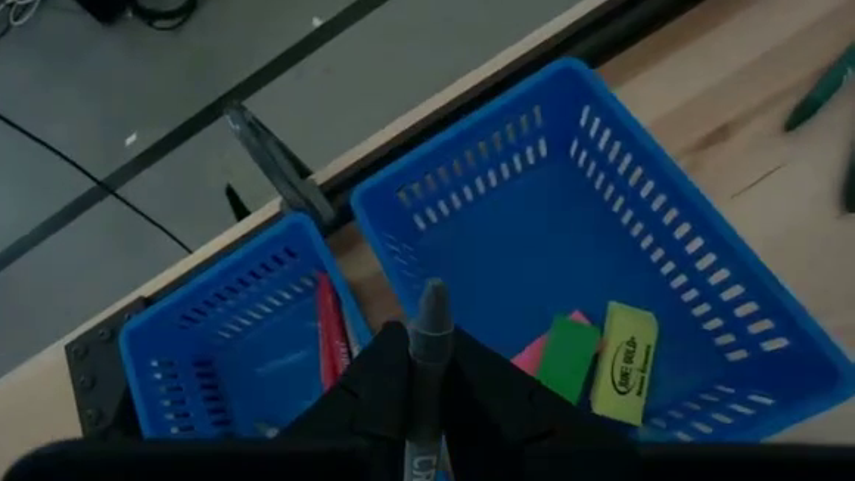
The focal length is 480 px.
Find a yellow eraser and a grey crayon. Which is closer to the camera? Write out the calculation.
Yellow eraser: at (630, 332), depth ~ 20.2 cm
Grey crayon: at (431, 329), depth ~ 9.0 cm
Compare the depths: 9.0 < 20.2
Answer: grey crayon
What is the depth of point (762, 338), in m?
0.165
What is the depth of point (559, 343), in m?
0.208
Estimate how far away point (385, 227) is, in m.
0.224
